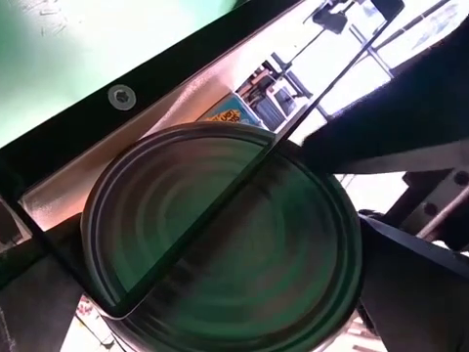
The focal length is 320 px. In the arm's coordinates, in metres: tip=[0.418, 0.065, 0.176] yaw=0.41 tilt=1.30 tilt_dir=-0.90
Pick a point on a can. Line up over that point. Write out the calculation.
Can: at (256, 293)
Going straight down, the gripper lands at: (139, 137)
Error right in the picture ≈ -0.004 m
Error up in the picture ≈ 0.026 m (as if seen from straight overhead; perspective puts the point's pixel below the landing spot)
Picture right, in the arm's axes = (cos(yaw), sin(yaw)) = (cos(0.41), sin(0.41)) = (0.917, 0.399)
Picture up, in the arm's axes = (-sin(yaw), cos(yaw)) = (-0.399, 0.917)
Move = error right × picture right + error up × picture up = -0.004 × (0.917, 0.399) + 0.026 × (-0.399, 0.917) = (-0.014, 0.022) m
Goal = tip + move = (0.418, 0.065) + (-0.014, 0.022) = (0.404, 0.087) m
Distance to move = √((-0.014)² + 0.022²) = 0.026 m
Lined up before the move (within 0.02 m)? 0.026 ≥ 0.02, so no
